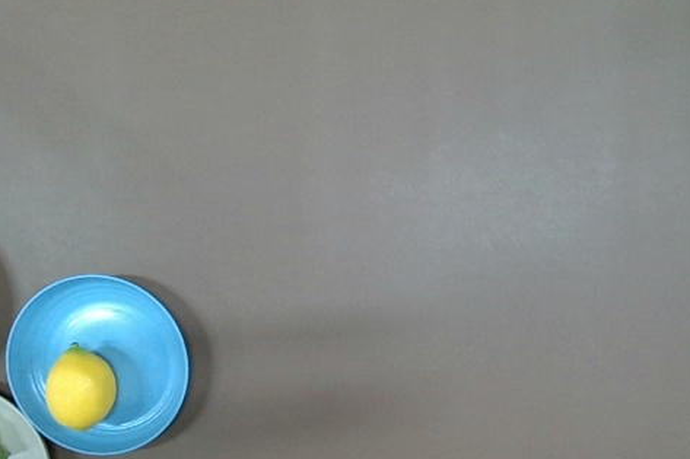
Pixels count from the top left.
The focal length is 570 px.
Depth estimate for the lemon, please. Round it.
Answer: 0.57 meters.
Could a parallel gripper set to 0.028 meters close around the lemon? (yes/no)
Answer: No.
